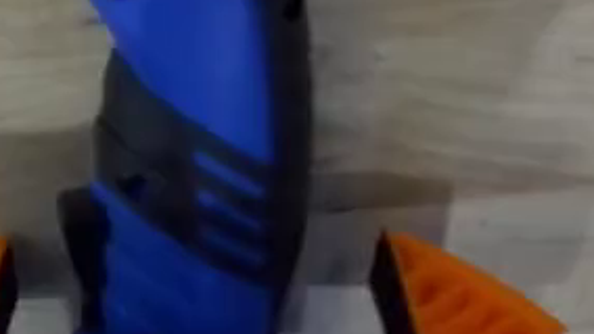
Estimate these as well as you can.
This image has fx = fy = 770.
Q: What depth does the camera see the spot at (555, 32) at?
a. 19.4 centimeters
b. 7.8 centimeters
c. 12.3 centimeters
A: a
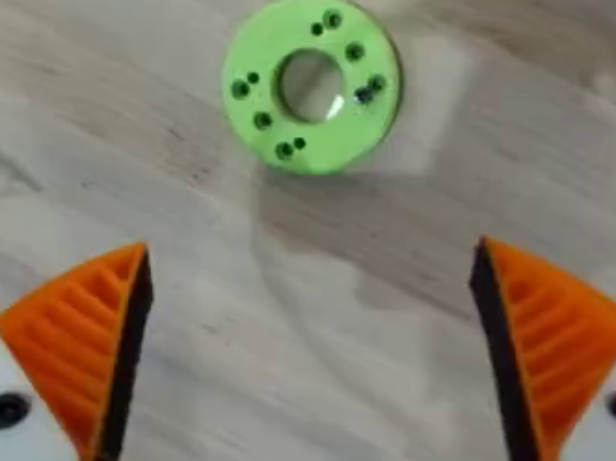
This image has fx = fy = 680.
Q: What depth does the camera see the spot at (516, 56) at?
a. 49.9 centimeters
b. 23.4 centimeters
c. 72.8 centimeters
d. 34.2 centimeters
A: d
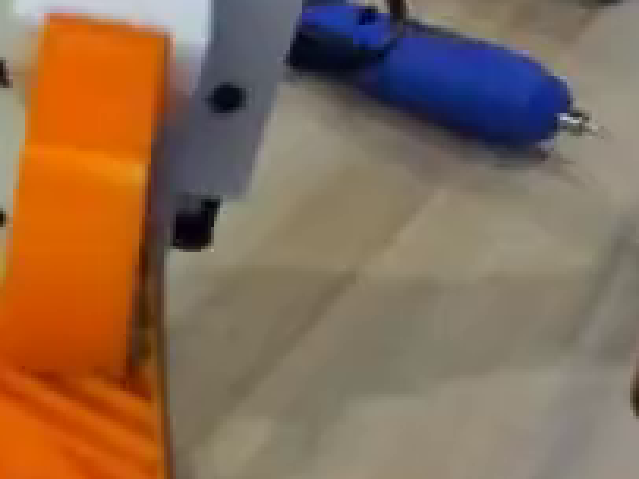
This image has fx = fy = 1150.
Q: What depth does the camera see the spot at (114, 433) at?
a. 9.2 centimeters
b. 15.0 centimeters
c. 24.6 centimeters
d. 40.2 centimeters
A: b
